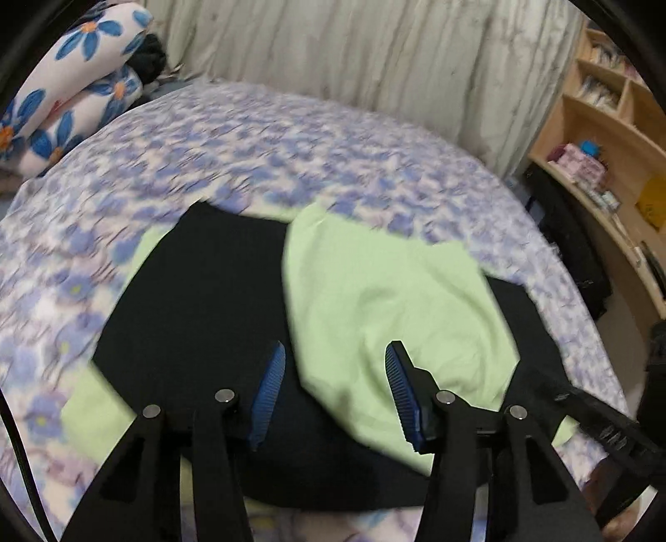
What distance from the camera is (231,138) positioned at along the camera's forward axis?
46.8 centimetres

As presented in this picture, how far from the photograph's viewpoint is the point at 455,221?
1.592 feet

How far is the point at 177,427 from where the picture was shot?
2.34 inches

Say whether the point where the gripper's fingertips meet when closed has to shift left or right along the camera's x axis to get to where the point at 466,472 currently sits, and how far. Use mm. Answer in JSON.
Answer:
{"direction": "right", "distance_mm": 33}

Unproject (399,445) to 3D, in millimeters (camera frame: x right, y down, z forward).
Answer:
(50, 119, 156)

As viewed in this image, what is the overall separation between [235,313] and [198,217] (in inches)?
5.29

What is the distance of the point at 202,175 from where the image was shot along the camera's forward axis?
363 mm

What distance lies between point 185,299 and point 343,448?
171mm

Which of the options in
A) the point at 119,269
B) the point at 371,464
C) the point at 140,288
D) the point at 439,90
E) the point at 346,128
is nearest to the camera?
the point at 371,464

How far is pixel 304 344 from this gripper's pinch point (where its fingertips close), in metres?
0.067

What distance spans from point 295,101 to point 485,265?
2.944 feet

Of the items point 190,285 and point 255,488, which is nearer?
point 255,488

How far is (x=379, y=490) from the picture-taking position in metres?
0.136

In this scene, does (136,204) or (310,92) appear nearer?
(136,204)

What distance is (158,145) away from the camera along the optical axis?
0.391 metres

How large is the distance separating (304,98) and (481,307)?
110.0 cm

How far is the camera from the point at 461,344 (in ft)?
0.751

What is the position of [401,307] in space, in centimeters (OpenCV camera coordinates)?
(6.9, 2.4, 24.6)

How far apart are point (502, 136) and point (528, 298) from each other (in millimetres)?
1121

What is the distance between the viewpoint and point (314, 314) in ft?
0.698

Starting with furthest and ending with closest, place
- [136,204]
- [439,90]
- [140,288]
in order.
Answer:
[439,90] > [136,204] > [140,288]

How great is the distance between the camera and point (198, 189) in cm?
33.7

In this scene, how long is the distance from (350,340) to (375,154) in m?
0.543

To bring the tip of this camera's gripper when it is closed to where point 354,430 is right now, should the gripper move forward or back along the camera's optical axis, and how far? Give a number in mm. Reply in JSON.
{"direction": "forward", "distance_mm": 28}

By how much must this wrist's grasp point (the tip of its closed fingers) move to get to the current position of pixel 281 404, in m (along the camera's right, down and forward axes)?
(-0.036, 0.052, 0.036)

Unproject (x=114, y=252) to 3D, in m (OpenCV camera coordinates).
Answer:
(-0.246, -0.034, 0.212)

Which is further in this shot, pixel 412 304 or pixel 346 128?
pixel 346 128
